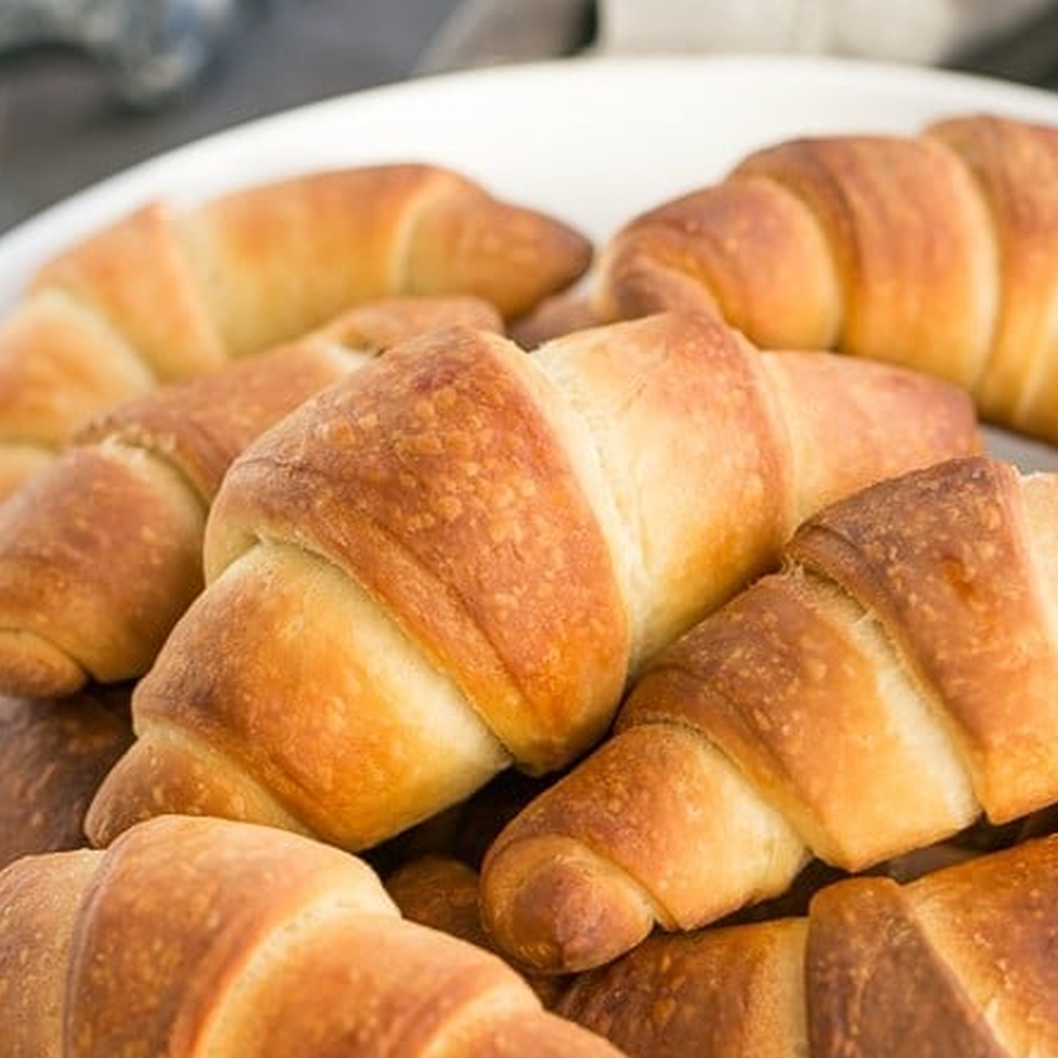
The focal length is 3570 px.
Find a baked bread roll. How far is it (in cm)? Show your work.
Pixel: (490, 560)
Endpoints: (89, 810), (884, 366)
Size in pixels = √((884 − 89)² + (810 − 366)²) = 911 px
Physical size ≈ 9.5 cm
Distance from the camera = focal length × physical size ÷ size in pixels = 3570 × 9.5 ÷ 911 = 37.2 cm
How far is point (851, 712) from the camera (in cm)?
36.2
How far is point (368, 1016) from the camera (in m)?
0.35
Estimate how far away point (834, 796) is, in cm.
36.0
